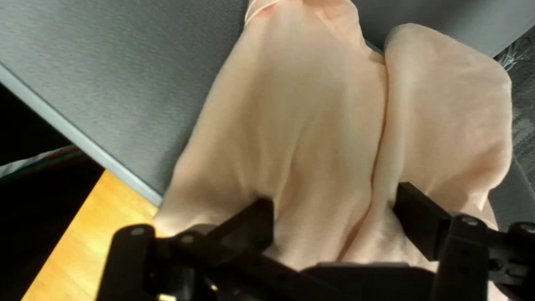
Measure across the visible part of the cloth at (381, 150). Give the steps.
True size ≈ 14.8 cm
Edges: (205, 103), (499, 182)
Apparent size = √((499 - 205)² + (182 - 103)²) = 304 px
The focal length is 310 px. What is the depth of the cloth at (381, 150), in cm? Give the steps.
Depth = focal length · true size / apparent size = 310 · 14.8 / 304 = 15.1 cm
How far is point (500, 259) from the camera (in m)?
0.111
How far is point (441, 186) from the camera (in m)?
0.158
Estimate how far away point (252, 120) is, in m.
0.149
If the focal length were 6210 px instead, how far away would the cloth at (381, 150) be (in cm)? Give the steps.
Depth = focal length · true size / apparent size = 6210 · 14.8 / 304 = 302.3 cm
